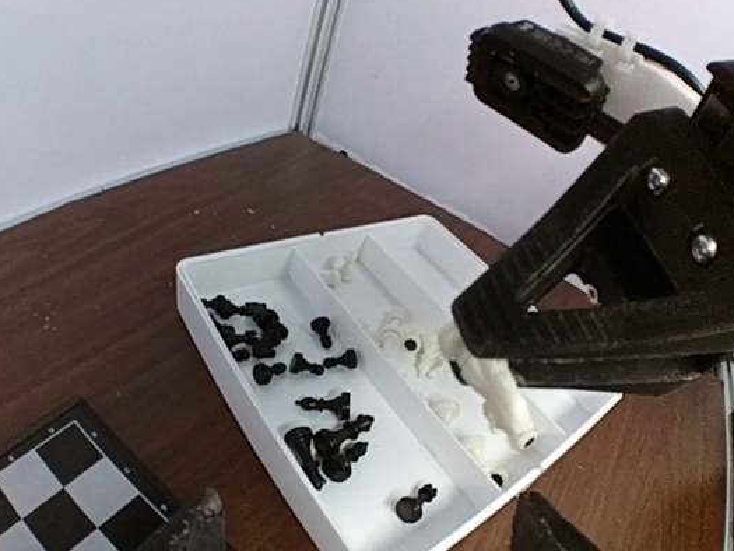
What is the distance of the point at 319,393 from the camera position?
326 mm

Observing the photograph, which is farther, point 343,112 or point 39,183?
point 343,112

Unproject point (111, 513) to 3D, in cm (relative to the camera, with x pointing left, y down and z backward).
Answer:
(13.7, 12.8, -20.5)

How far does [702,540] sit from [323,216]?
0.500 meters

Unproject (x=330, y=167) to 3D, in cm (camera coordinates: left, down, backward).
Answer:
(4.9, -14.7, -62.6)

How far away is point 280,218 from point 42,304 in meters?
0.259

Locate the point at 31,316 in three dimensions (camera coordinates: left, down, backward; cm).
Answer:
(26.2, 3.2, -30.3)

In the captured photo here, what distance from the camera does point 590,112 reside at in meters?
0.144

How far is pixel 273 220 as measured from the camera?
1.610 ft

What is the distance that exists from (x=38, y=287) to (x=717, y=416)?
2.275 ft

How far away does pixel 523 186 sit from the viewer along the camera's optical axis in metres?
0.591

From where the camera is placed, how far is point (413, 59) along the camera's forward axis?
60.9 centimetres

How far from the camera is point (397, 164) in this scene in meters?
0.693

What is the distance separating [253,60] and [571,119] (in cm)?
54.5

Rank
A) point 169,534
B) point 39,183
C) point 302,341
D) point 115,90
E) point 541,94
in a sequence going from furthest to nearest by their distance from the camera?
point 115,90
point 39,183
point 302,341
point 541,94
point 169,534

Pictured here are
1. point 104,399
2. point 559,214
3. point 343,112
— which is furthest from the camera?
point 343,112

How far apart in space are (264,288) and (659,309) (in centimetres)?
34.1

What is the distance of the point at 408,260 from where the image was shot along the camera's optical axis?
482 mm

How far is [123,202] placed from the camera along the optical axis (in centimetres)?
44.7

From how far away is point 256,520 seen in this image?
24.4 centimetres

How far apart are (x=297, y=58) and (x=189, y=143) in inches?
8.64

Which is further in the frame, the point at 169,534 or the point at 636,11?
the point at 636,11

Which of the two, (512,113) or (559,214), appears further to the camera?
(512,113)
